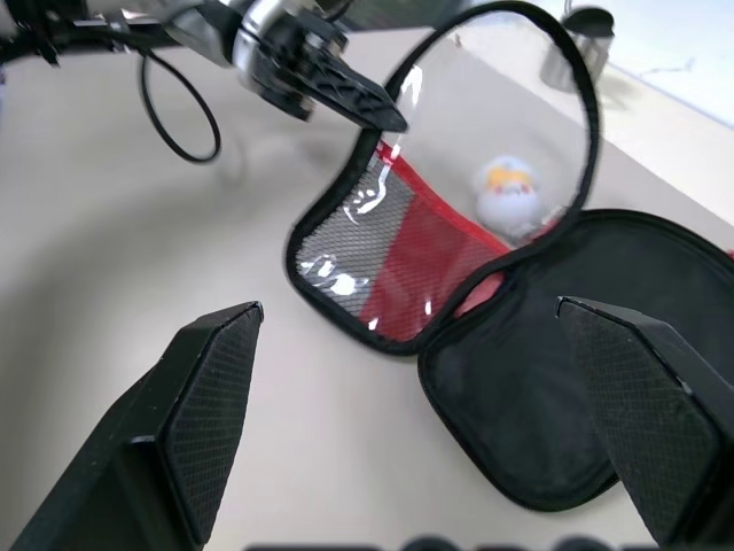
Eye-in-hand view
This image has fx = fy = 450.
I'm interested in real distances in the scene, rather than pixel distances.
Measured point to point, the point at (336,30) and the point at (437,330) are 0.20 m apart.
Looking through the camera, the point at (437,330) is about 0.30 m away.
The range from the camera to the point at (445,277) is 0.32 m.
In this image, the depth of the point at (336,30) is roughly 0.29 m.
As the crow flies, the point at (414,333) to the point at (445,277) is 0.05 m.
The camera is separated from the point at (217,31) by 0.28 m.
